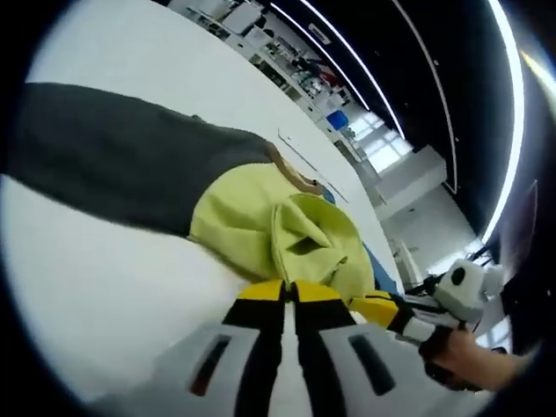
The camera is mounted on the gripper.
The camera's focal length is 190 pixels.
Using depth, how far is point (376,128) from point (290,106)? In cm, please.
approximately 644.2 cm
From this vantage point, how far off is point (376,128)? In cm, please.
approximately 555.6 cm
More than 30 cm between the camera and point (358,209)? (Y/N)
Y
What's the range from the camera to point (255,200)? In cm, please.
approximately 18.3 cm
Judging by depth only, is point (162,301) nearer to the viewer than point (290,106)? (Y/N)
Y
